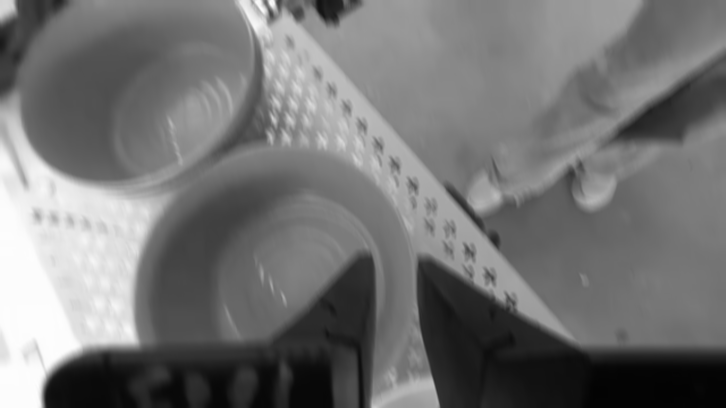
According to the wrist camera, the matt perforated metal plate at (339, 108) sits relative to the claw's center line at 4 cm up.
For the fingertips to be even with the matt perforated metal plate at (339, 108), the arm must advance 14 cm.
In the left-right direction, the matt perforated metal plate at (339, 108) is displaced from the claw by 3 cm to the left.
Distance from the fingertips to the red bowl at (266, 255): 11 cm.
